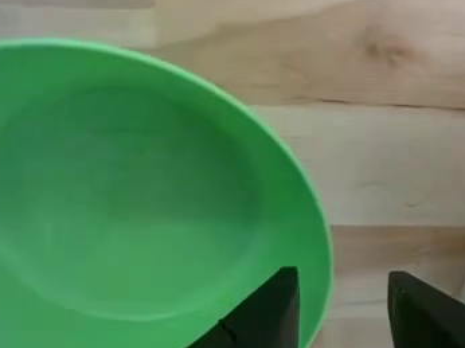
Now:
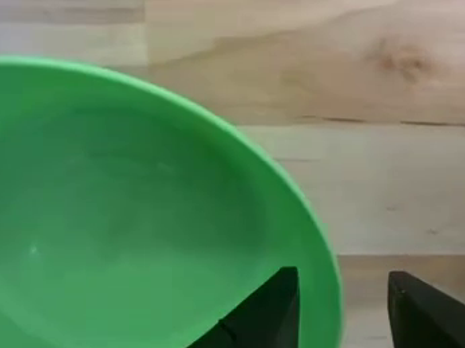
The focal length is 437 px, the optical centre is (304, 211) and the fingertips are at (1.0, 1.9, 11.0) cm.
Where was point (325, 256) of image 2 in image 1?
[320, 229]
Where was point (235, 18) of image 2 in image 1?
[236, 6]
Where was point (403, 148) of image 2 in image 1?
[387, 128]
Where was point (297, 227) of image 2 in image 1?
[295, 201]
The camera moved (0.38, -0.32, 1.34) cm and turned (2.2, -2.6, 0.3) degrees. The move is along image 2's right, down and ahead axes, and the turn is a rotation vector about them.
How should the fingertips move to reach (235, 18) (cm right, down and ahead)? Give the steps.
Match in image 1: (236, 6)
Lens distortion: small
Without the rotation = (236, 6) rotated by (-2.2, 2.6, -0.3) degrees = (256, 28)
Disparity in x = 256 - 235 = 21 px
Pixels from centre = 256 - 304 = -48 px
Depth = (focal length · move right - pixels from centre · move ahead) / disparity = (437 · 0.38 - (-48) · 1.34) / 21 = (166.06 - (-64.32)) / 21 = 230.38 / 21 = 11.0 cm
Right of the camera = (x - centre x) · depth / focal length = (235 - 304) · 11.0 / 437 = -1.7 cm
Down from the camera = (y - centre y) · depth / focal length = (18 - 211) · 11.0 / 437 = -4.9 cm
Offset = (right, down, depth) - fingertips = (-1.7, -4.9, 11.0) - (1.0, 1.9, 11.0) = (-2.7, -6.8, 0.0) cm
If I closed now, would that point be between the fingertips? no
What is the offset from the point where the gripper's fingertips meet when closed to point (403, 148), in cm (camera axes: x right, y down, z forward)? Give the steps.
Match in image 1: (387, 128)
Lens distortion: small
Without the rotation = (387, 128) rotated by (-2.2, 2.6, -0.3) degrees = (407, 144)
Disparity in x = 407 - 403 = 4 px, too small to triangulate
Depth by eye ≈ 12.9 cm
Right of the camera = (x - centre x) · depth / focal length = (403 - 304) · 12.9 / 437 = 2.9 cm
Down from the camera = (y - centre y) · depth / focal length = (148 - 211) · 12.9 / 437 = -1.9 cm
Offset = (right, down, depth) - fingertips = (2.9, -1.9, 12.9) - (1.0, 1.9, 11.0) = (1.9, -3.8, 1.9) cm
If I closed now, would that point be between the fingertips? no
